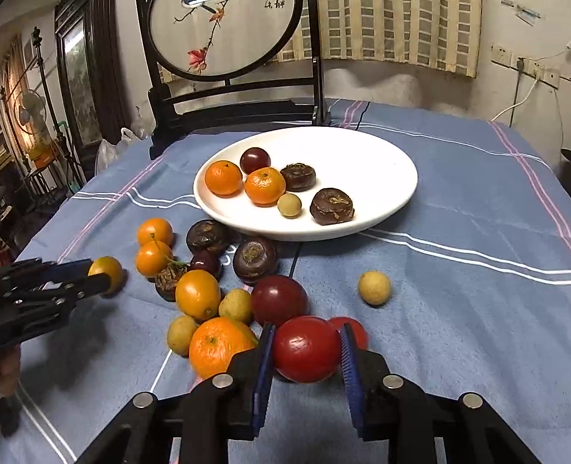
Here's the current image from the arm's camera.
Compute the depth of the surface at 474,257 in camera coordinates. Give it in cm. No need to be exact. The surface at 474,257 sits about 21 centimeters away.
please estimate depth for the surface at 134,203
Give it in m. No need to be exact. It's roughly 0.36 meters from the lens.
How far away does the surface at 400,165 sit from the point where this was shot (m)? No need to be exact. Roughly 0.30 meters from the viewpoint.
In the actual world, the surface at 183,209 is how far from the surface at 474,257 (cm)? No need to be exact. About 33 centimeters.
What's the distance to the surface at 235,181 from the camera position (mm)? Close to 301 millimeters.
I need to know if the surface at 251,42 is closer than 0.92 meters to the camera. Yes.
